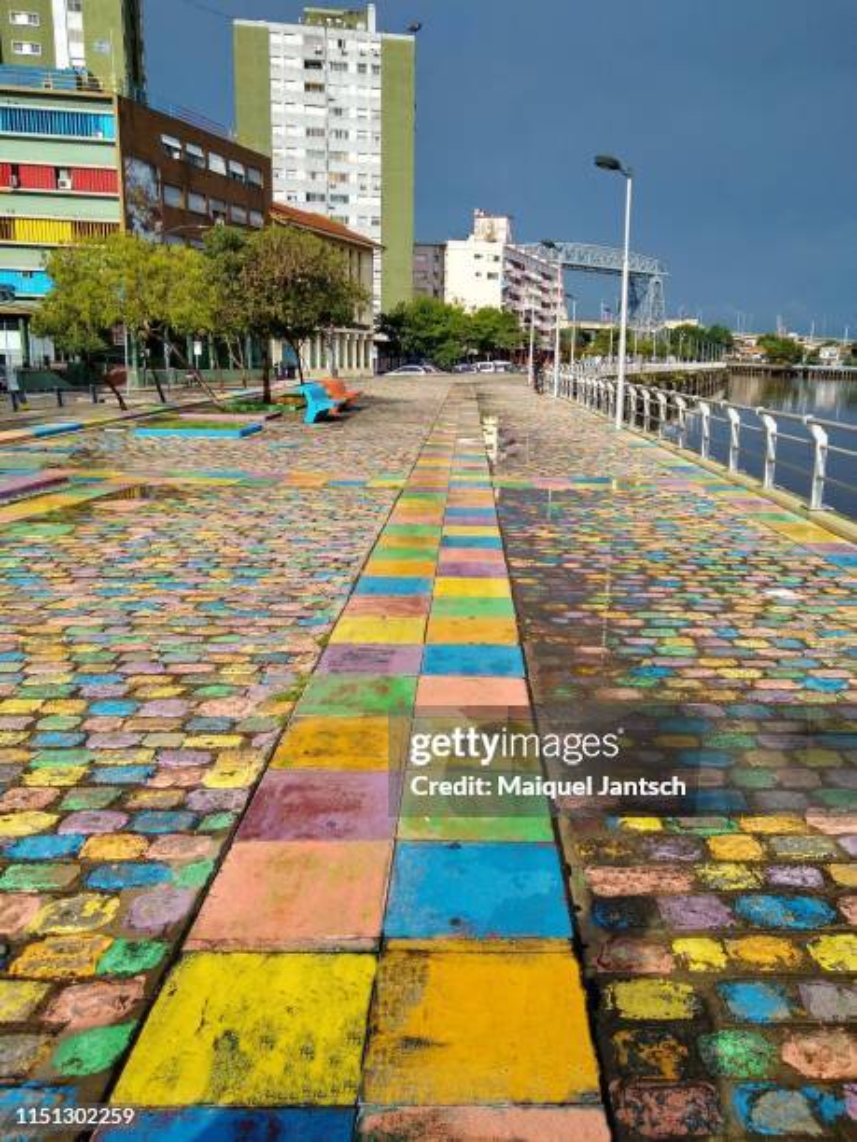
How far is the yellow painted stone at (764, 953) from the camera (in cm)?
275.2
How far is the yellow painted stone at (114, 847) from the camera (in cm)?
331.8
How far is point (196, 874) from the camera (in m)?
3.13
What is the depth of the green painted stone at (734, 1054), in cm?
235.7
